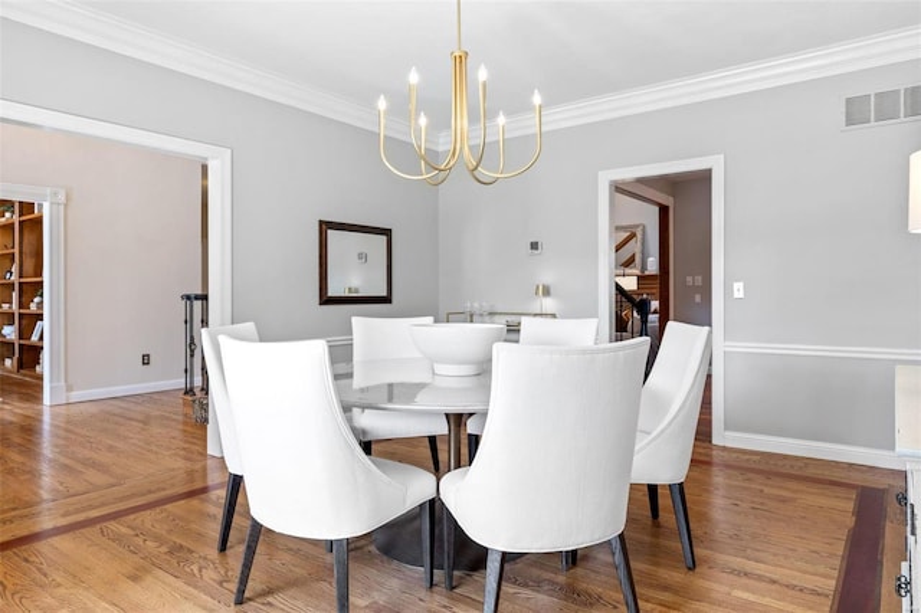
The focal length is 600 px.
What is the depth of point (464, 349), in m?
2.47
